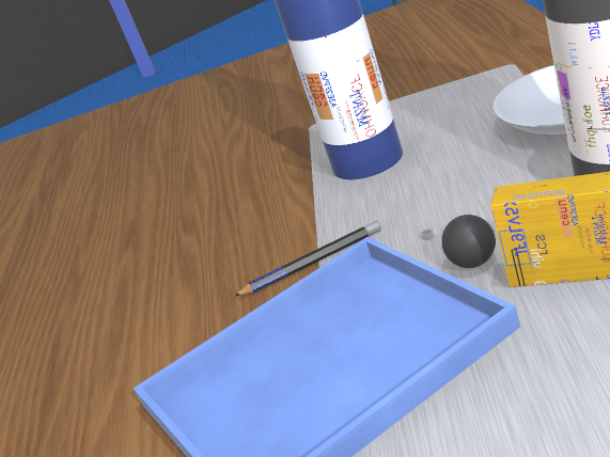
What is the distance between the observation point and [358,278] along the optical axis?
26.89 inches

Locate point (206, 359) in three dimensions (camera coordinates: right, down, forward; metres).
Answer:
(-0.075, 0.100, 0.646)

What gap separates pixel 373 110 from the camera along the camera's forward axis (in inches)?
32.01

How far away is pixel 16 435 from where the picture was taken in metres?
0.66

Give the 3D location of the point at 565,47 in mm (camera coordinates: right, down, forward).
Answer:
(191, -133, 608)

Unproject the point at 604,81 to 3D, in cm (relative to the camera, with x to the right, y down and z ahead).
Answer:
(21.8, -10.7, 60.2)

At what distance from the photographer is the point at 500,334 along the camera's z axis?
56.2 cm

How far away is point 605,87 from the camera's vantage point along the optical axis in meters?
0.60

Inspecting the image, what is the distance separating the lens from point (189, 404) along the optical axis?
2.009ft

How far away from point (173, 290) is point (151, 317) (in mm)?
38

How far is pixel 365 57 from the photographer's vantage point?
0.79 meters

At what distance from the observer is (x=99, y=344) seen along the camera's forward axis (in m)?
0.73

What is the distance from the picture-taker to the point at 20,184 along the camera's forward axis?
1.16 meters

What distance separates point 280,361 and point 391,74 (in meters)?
0.56

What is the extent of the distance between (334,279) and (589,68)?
0.26 metres

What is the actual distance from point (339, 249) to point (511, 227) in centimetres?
18.9
